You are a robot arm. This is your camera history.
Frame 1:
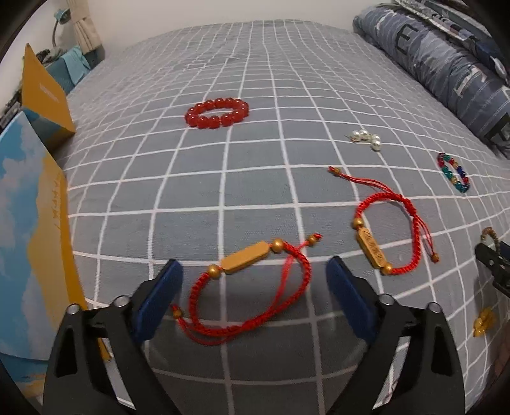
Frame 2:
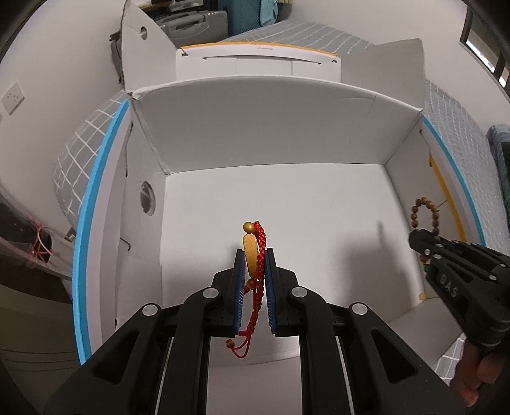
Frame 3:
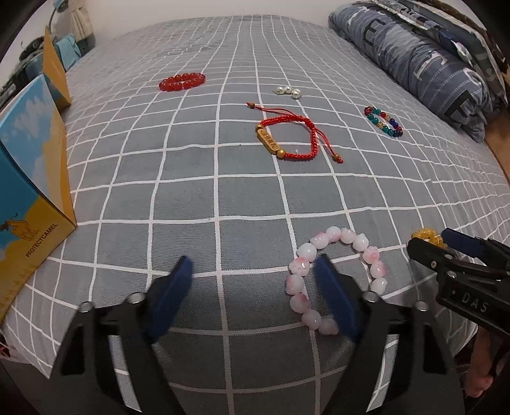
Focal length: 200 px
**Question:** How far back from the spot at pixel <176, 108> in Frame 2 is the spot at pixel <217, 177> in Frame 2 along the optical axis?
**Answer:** approx. 8.1 cm

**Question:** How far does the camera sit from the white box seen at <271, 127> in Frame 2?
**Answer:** approx. 18.7 cm

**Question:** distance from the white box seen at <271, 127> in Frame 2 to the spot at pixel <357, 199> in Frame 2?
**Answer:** approx. 14.2 cm

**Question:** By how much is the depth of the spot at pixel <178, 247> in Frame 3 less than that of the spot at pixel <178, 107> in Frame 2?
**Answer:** 2.8 cm

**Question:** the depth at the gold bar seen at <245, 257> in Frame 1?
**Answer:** approx. 10.7 cm

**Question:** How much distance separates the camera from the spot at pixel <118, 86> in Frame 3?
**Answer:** approx. 26.5 cm

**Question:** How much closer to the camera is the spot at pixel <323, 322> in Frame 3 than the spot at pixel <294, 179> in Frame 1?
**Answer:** 4.6 cm

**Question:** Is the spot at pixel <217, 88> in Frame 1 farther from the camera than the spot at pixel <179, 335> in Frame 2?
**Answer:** yes

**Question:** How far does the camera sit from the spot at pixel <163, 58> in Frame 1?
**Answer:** approx. 47.5 cm

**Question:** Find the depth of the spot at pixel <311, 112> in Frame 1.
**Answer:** approx. 20.6 cm

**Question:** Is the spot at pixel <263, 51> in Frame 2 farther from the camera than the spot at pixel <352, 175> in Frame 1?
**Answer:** yes

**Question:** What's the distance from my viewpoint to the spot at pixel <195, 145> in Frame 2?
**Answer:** approx. 19.4 cm

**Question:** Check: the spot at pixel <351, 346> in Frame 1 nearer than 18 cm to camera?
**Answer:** yes

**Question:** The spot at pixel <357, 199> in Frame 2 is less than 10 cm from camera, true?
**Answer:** no

